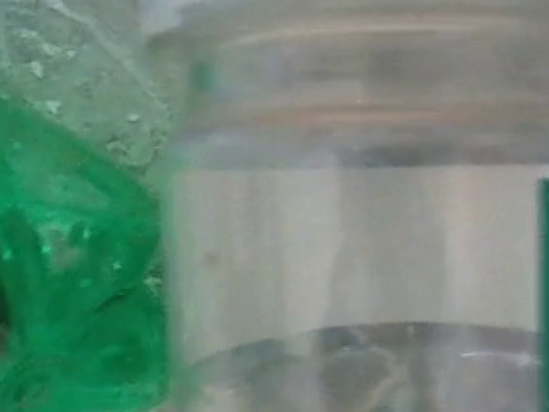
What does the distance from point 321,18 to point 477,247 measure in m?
0.027

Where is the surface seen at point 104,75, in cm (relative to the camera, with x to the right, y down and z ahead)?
(-2.6, -2.0, 12.8)

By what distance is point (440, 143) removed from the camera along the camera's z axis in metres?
0.073

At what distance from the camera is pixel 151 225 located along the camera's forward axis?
4.09 inches

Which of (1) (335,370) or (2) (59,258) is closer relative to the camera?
(1) (335,370)

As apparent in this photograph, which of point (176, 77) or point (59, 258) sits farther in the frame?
point (176, 77)

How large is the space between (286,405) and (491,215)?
2.7 centimetres

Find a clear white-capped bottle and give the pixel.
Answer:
(383, 284)

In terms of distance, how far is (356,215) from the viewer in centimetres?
7.2

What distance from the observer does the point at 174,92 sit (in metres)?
0.120

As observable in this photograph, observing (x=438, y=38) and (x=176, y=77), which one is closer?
(x=438, y=38)

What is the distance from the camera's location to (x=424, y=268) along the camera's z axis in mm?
71

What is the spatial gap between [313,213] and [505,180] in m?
0.019

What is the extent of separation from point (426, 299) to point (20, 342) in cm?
4.9

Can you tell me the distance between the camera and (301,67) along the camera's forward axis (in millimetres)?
77

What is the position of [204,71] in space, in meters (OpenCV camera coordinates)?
(-0.007, -0.014, 0.086)

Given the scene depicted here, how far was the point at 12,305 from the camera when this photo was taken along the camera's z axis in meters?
0.090

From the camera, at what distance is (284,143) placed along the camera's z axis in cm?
7.6
